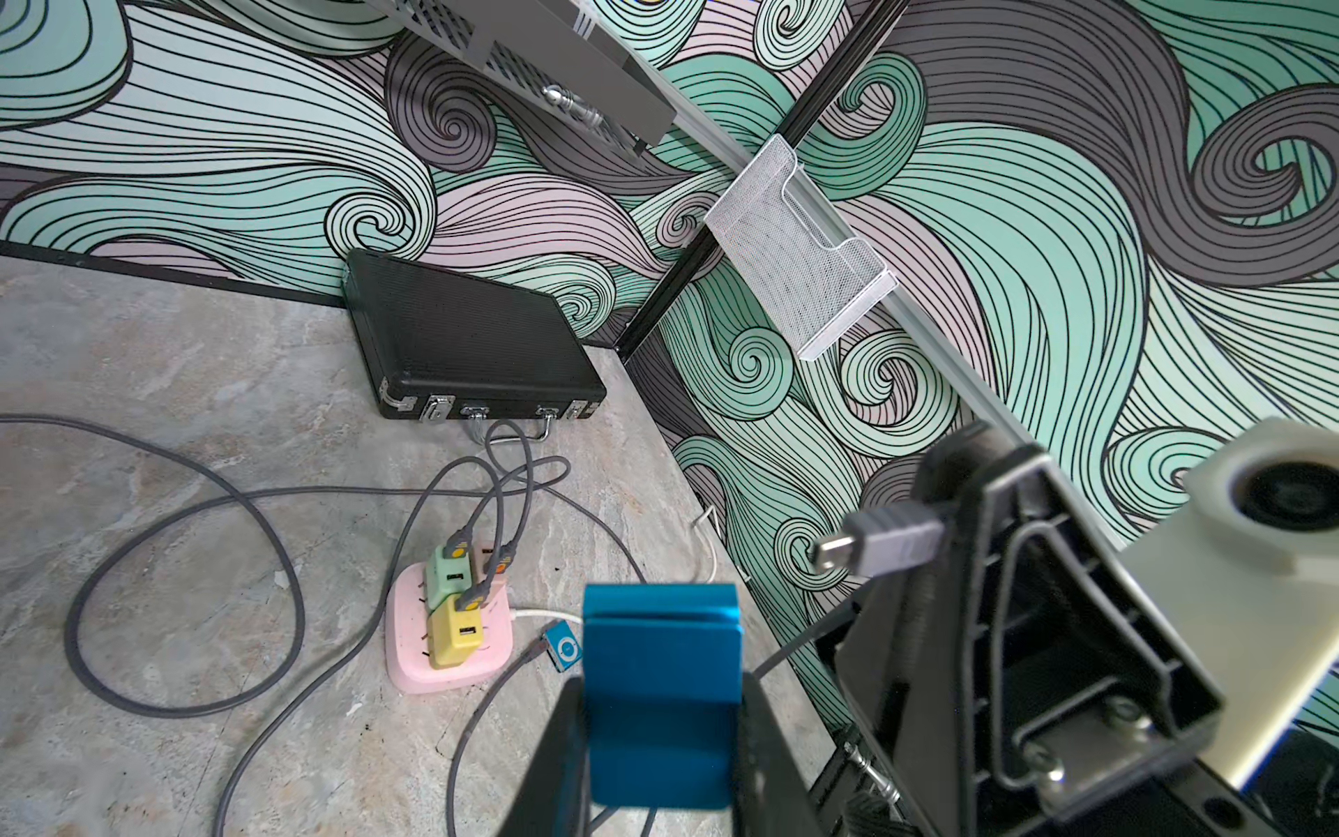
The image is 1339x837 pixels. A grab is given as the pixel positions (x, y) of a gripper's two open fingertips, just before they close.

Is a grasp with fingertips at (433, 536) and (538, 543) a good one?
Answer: Yes

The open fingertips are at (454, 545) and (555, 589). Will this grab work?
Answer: No

